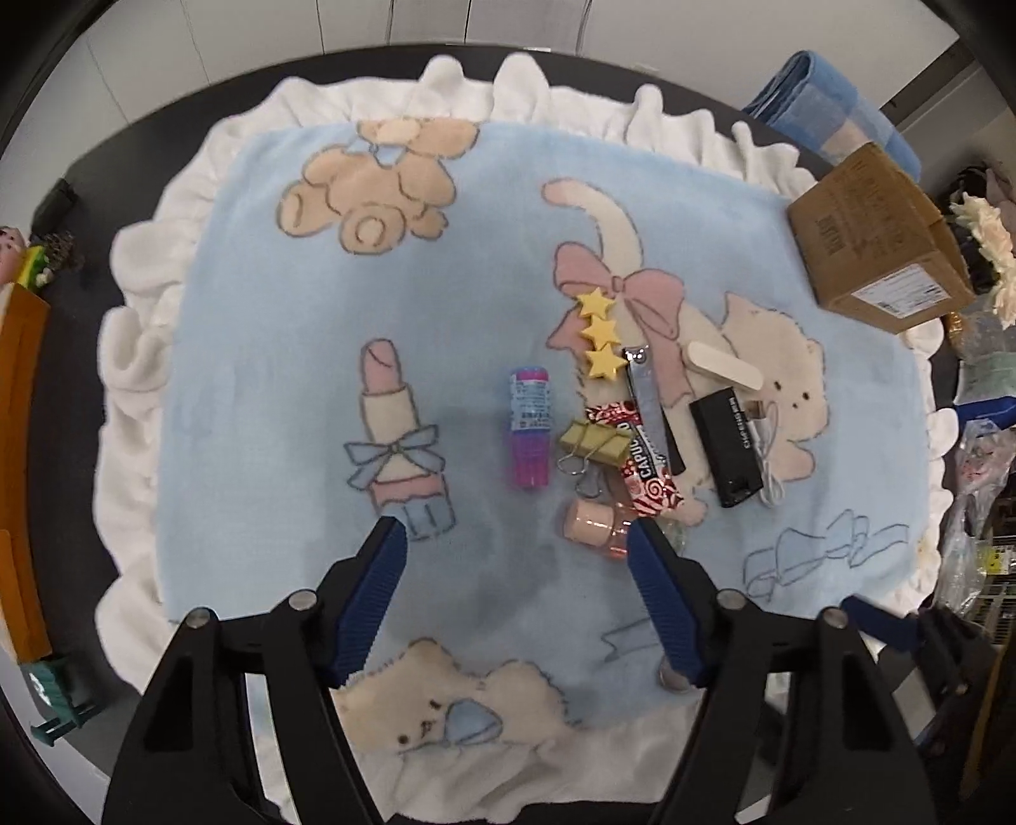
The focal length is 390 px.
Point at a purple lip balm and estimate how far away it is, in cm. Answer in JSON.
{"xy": [531, 432], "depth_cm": 16.8}
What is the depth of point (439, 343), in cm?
17.3
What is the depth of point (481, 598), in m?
0.159
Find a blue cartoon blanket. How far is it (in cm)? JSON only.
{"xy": [267, 356], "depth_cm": 15.5}
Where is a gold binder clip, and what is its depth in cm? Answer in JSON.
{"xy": [594, 442], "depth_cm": 17.2}
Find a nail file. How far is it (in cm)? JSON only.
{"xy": [724, 365], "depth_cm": 19.7}
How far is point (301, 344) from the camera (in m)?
0.159
